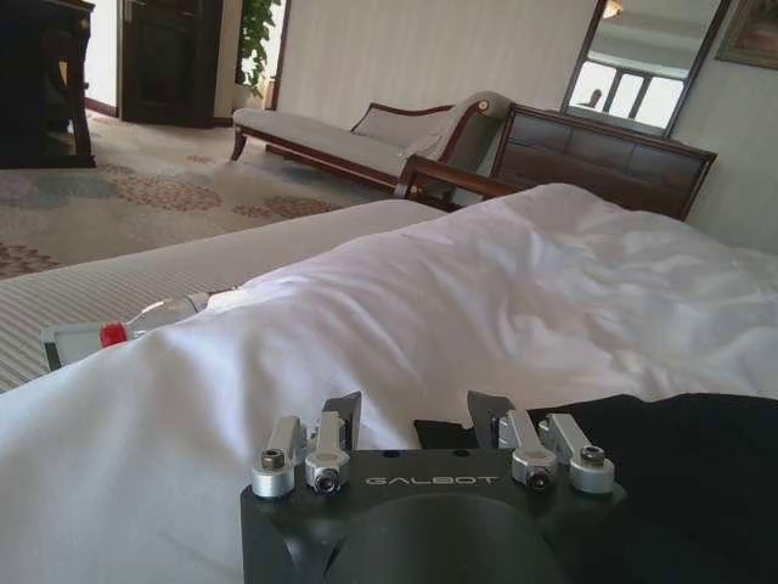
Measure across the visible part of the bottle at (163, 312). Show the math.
Physical span ≈ 12.0 cm
Edges: (101, 338), (211, 293)
Span in the image = √((211 − 101)² + (338 − 293)²) = 119 px
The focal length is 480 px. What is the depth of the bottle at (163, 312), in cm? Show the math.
Distance from the camera = focal length × physical span ÷ span in the image = 480 × 12.0 ÷ 119 = 48.4 cm
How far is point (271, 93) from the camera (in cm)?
409.9
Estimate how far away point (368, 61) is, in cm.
362.5
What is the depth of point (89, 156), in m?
2.516
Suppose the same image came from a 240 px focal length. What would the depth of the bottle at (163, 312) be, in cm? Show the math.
Distance from the camera = focal length × physical span ÷ span in the image = 240 × 12.0 ÷ 119 = 24.2 cm
